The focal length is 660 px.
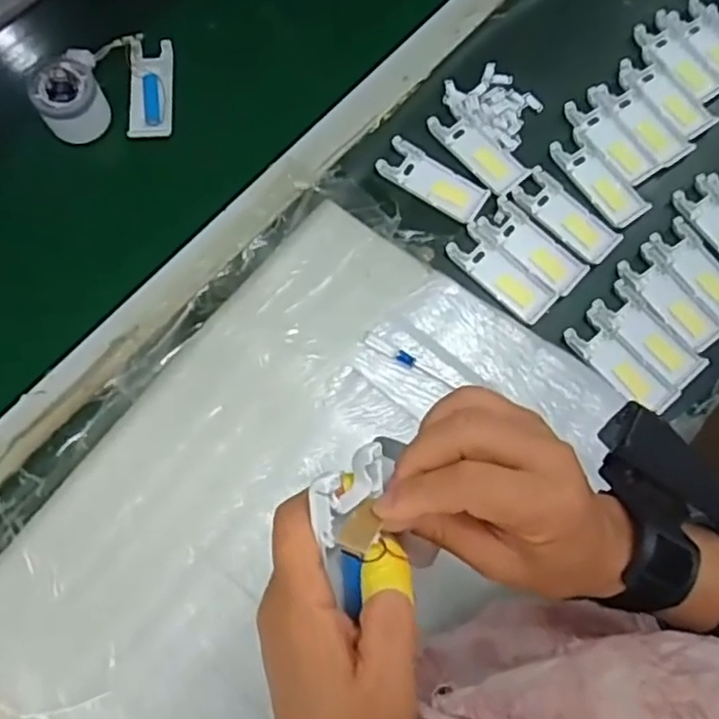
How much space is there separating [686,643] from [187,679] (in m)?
0.393

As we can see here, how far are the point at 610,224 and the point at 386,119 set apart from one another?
0.234m

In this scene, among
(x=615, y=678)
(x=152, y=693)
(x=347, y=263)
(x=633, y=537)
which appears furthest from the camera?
(x=347, y=263)

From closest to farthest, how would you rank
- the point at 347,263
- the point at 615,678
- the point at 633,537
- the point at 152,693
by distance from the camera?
the point at 615,678 < the point at 633,537 < the point at 152,693 < the point at 347,263

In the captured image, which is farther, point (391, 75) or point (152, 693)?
point (391, 75)

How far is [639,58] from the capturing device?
660mm

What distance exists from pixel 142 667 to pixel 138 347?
0.850ft

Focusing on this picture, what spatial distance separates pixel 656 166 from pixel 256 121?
0.415 meters

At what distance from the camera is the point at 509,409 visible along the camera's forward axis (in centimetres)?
31.6

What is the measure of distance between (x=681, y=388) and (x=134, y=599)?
1.615 feet

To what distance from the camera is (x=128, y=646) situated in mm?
522

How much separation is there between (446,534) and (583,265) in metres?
0.390

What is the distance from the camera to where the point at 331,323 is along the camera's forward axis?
22.66 inches

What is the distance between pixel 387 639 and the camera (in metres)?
0.258

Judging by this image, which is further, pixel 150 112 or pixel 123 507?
pixel 150 112

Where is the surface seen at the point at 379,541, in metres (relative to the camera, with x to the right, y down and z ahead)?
(0.008, 0.076, 0.277)

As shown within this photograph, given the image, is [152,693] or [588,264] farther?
[588,264]

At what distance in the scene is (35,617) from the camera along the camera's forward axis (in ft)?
1.686

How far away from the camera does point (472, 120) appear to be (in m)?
0.643

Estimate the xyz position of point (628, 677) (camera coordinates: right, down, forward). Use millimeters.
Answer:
(109, 129, 268)

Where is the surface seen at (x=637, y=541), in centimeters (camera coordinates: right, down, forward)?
(13.1, 8.6, 31.1)

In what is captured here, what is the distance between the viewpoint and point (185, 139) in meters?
0.669

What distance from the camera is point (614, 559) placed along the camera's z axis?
0.307 metres
